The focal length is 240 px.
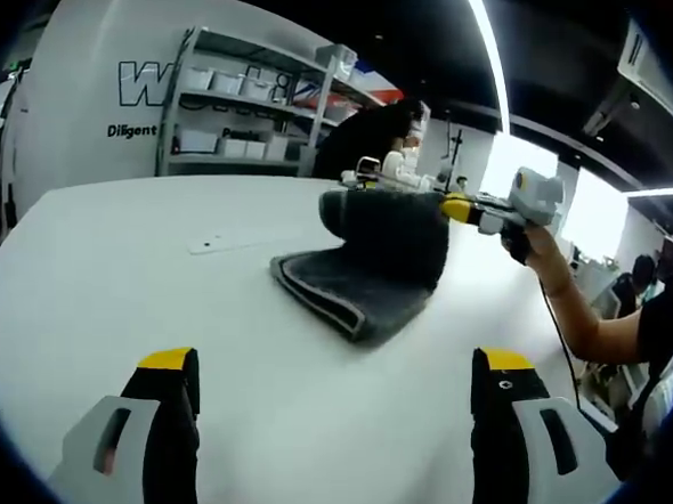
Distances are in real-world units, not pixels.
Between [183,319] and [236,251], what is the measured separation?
0.17 m

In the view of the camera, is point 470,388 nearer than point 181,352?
No

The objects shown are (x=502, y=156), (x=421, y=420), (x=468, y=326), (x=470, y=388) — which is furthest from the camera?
(x=502, y=156)

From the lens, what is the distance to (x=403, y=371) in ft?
0.71

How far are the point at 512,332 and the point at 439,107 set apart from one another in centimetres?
596.5

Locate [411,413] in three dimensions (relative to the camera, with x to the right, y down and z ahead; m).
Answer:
(0.065, 0.140, 0.170)

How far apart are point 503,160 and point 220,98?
5734 millimetres

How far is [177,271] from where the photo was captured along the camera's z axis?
0.27m

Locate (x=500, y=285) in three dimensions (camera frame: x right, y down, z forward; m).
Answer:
(0.398, 0.084, 0.490)

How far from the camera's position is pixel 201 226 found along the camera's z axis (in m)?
0.40

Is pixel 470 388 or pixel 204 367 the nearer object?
pixel 204 367

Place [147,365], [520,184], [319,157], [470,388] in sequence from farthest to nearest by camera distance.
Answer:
[319,157], [520,184], [470,388], [147,365]

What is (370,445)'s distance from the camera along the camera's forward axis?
0.453 feet

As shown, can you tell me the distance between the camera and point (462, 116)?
4718 millimetres

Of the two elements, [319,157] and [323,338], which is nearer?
[323,338]

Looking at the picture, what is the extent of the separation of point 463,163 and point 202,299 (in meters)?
6.22

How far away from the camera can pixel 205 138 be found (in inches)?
72.28

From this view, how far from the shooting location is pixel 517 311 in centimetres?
38.2

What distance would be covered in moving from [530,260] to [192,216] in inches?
24.08

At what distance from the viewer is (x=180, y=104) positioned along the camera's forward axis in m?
1.68

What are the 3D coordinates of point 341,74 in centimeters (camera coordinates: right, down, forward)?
(6.6, -206.7, 228.5)

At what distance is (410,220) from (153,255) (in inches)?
14.53

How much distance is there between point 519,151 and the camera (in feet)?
13.51
